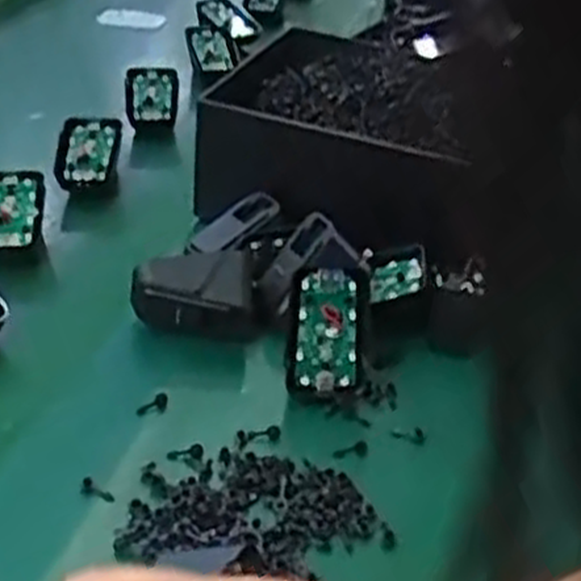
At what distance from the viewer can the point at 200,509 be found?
43.7 cm

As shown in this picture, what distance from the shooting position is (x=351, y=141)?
0.636 meters

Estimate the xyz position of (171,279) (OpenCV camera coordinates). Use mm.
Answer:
(-65, -6, 535)

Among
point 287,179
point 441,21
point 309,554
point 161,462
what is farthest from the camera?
point 441,21

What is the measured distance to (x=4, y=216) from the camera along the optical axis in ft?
2.087

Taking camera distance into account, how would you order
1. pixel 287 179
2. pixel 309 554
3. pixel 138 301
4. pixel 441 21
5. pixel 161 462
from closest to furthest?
pixel 309 554
pixel 161 462
pixel 138 301
pixel 287 179
pixel 441 21

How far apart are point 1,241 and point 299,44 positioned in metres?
0.277

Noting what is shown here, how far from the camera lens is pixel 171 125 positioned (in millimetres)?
822

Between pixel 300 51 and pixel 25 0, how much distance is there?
1.766ft

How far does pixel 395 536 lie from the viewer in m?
0.438

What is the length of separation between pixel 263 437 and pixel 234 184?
0.224 meters

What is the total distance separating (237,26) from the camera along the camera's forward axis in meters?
1.004

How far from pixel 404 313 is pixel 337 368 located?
0.067m

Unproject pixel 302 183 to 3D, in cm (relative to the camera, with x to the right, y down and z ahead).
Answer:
(0.8, -6.9, 62.6)

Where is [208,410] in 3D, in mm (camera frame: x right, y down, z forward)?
(-42, 62, 500)

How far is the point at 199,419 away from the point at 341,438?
7.3 cm

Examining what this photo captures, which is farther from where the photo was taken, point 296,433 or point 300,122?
point 300,122

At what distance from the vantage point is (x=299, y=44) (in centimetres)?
75.0

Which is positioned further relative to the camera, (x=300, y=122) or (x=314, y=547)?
(x=300, y=122)

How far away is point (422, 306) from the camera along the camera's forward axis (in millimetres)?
562

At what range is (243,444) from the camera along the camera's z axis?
0.481 meters

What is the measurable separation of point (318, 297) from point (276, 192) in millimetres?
138

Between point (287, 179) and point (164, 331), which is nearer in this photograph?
point (164, 331)
